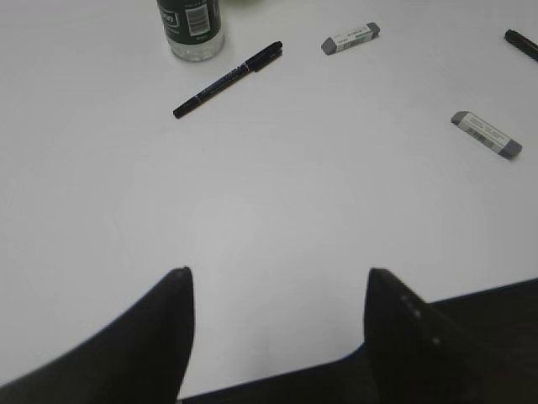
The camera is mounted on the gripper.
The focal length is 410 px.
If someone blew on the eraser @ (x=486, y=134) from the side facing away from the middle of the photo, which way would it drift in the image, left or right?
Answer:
left
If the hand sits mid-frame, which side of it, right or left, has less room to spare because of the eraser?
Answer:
right
